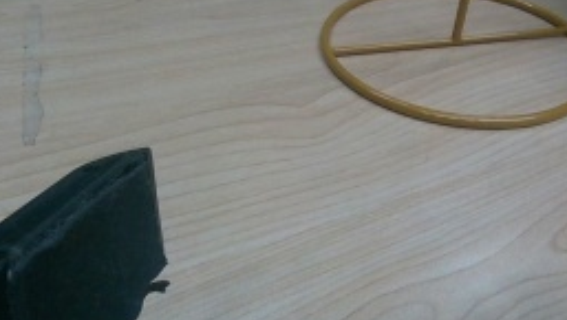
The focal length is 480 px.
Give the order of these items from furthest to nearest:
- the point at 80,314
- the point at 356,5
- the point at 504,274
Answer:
the point at 356,5 → the point at 504,274 → the point at 80,314

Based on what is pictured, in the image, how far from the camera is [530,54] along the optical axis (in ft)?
0.864

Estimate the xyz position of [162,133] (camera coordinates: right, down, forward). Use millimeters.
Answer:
(-54, -12, 227)

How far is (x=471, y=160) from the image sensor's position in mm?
201

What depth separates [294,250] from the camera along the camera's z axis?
0.172 m

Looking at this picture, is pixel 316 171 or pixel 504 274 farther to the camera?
pixel 316 171

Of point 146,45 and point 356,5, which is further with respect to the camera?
point 356,5

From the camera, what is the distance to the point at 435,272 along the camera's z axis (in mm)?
160

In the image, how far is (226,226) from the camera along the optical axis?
183 millimetres

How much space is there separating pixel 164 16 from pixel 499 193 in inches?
9.30

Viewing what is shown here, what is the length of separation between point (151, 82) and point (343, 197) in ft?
0.420

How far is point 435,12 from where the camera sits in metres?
0.308

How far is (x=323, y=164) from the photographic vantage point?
205 millimetres

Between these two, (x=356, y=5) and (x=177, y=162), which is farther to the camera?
(x=356, y=5)

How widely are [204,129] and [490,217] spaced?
13.2 centimetres

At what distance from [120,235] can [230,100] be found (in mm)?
169

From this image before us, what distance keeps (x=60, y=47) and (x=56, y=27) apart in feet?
0.093

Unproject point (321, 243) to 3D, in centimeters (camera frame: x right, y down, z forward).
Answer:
(1.4, 3.0, 17.3)

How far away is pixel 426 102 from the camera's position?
9.17 inches

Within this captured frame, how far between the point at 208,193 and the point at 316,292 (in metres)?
0.063

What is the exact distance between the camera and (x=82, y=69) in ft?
0.895

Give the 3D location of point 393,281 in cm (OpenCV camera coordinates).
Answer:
(3.7, 4.1, 15.9)

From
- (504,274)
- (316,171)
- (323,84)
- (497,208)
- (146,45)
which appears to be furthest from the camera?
(146,45)
